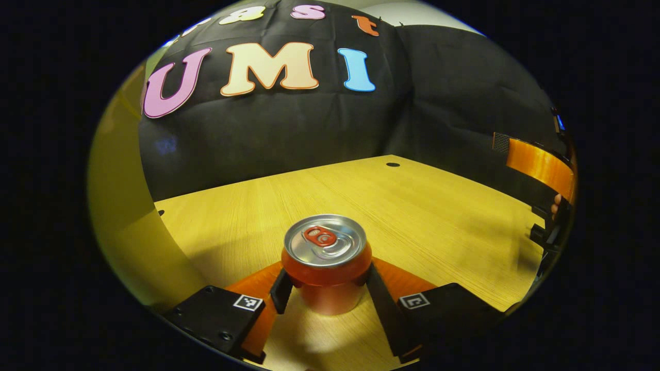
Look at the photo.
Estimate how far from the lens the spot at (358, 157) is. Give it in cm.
71 centimeters
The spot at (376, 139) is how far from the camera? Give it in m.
0.71 meters
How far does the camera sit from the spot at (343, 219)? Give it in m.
0.12 meters
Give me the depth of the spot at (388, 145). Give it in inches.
30 inches
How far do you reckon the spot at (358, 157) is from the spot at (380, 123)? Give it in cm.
22 centimeters
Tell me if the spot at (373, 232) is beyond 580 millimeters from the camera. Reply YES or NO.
NO
